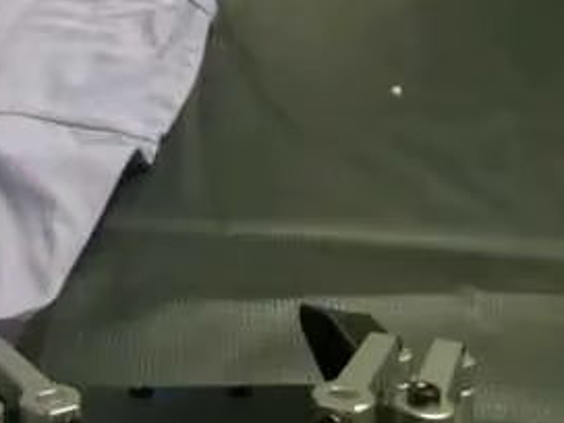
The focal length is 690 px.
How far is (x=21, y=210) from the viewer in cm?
30.1

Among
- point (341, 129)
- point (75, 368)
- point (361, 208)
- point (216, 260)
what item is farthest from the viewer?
point (341, 129)

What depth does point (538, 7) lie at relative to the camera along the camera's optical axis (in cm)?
50.2

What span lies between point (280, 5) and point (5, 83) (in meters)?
0.20

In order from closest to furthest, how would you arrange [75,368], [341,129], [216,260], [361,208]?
[75,368], [216,260], [361,208], [341,129]

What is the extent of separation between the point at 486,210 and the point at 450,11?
7.33 inches

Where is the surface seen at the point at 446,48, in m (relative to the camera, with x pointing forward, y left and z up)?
(0.455, -0.102, 0.104)

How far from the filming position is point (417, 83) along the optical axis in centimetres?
42.5

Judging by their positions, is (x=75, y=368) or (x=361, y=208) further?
(x=361, y=208)

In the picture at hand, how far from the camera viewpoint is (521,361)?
302 mm

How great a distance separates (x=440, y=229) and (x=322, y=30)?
17.1 cm

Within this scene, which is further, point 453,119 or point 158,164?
point 453,119

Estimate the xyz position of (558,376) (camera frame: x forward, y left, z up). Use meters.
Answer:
(0.300, -0.106, -0.064)

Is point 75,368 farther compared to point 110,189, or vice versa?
point 110,189

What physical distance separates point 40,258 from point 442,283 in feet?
0.58

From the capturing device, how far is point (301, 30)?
44.9 centimetres

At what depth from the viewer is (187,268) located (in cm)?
30.7

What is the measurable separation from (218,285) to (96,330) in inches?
2.26

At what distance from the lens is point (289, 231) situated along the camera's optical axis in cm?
33.1

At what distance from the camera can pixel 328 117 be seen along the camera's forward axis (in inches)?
15.45

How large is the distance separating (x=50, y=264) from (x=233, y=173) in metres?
0.11

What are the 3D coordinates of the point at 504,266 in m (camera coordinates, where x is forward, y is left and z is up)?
(0.336, -0.098, -0.024)

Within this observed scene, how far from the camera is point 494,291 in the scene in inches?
12.77
